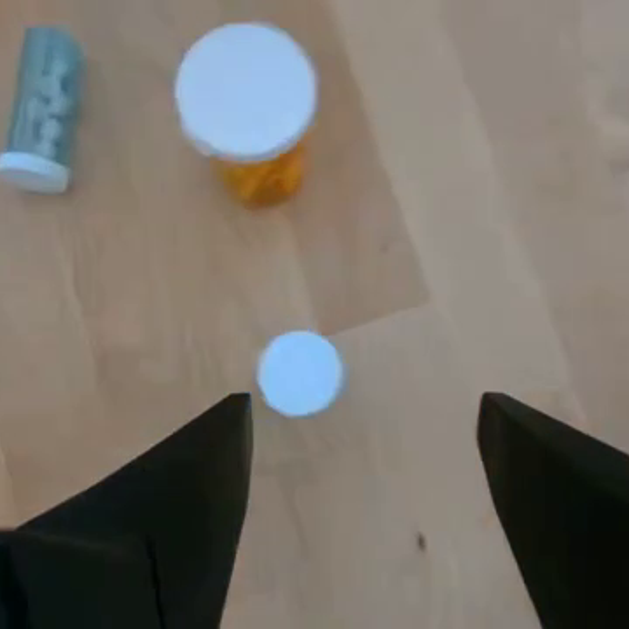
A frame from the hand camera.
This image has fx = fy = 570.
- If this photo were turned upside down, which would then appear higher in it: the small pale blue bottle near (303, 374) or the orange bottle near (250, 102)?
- the small pale blue bottle
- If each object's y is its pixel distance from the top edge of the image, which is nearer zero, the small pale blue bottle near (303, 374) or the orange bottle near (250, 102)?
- the orange bottle
